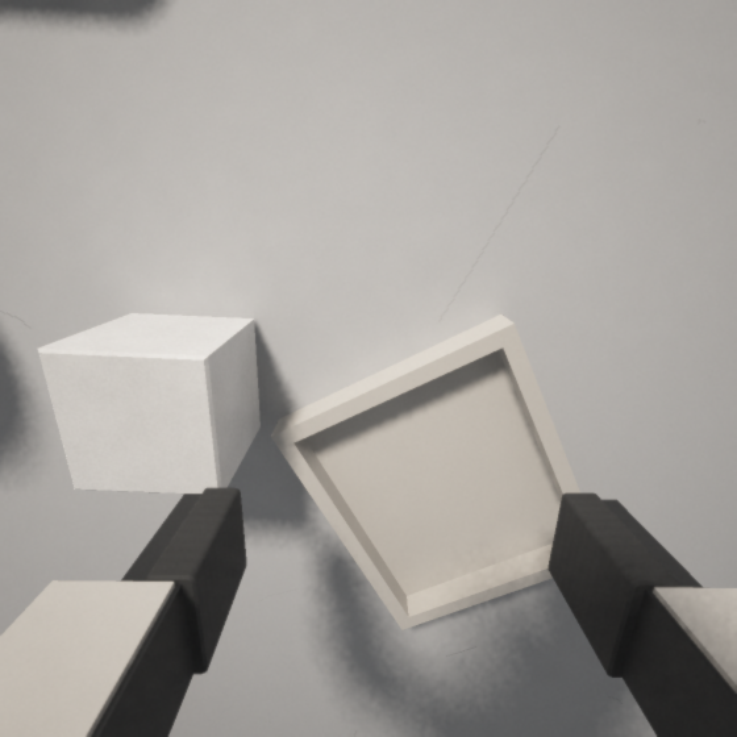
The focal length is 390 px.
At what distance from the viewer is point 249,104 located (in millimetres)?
109

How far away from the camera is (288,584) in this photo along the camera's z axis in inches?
6.75

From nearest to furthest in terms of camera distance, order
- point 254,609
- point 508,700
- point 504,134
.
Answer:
point 504,134 < point 254,609 < point 508,700

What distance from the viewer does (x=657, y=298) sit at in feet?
0.41

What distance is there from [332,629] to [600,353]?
16.5 cm

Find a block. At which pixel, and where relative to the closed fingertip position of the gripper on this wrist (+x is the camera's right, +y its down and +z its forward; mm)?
(155,402), offset (-60, -33, -4)

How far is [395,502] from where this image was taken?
15.2cm

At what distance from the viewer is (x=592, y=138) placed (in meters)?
0.11

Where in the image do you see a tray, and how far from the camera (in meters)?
(438,473), 0.147 meters

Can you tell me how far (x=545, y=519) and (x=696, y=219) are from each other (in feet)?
0.38

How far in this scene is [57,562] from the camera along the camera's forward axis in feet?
0.55

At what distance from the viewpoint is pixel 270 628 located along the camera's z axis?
0.18 meters

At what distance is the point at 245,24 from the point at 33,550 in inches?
8.28

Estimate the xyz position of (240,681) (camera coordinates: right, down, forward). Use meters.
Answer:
(-0.064, 0.155, 0.194)

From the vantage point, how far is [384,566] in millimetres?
160

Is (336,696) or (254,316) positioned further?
(336,696)

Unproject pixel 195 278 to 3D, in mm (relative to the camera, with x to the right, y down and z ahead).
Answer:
(-56, -29, 126)

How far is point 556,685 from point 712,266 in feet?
0.66

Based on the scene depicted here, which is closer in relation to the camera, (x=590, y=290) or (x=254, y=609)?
(x=590, y=290)
